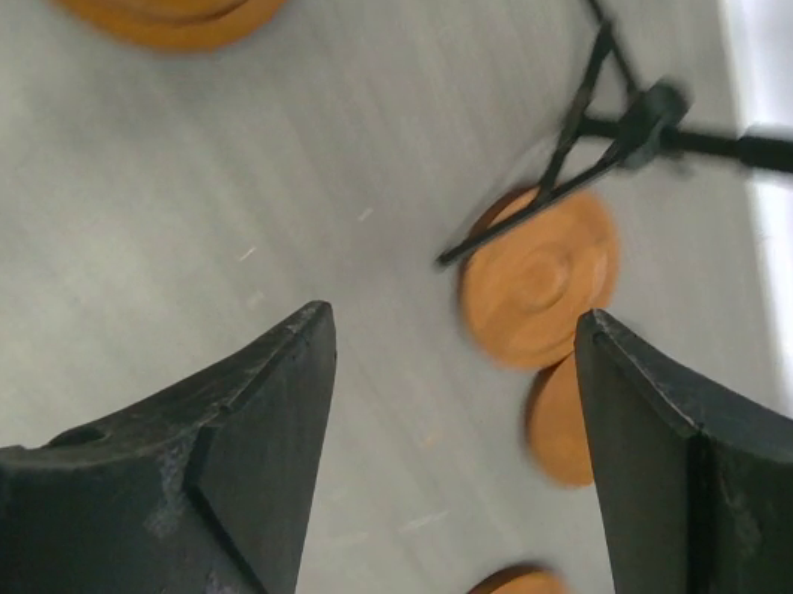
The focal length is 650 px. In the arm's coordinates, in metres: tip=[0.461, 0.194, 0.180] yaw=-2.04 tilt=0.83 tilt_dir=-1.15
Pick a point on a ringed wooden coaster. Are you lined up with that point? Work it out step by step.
Ringed wooden coaster: at (556, 415)
Going straight down, the gripper lands at: (243, 205)
Gap right in the image ≈ 0.178 m
Gap up in the image ≈ -0.152 m
Image right, in the arm's axes = (cos(yaw), sin(yaw)) = (cos(-2.04), sin(-2.04)) = (-0.452, -0.892)
Image up, in the arm's axes = (-sin(yaw), cos(yaw)) = (0.892, -0.452)
Move = gap right * image right + gap up * image up = 0.178 * (-0.452, -0.892) + (-0.152) * (0.892, -0.452) = (-0.216, -0.090) m
Target = tip + move = (0.461, 0.194) + (-0.216, -0.090) = (0.245, 0.104) m
Length of the move = sqrt((-0.216)^2 + (-0.090)^2) = 0.234 m
Lined up (within 0.02 m)? 0.234 >= 0.02, so no
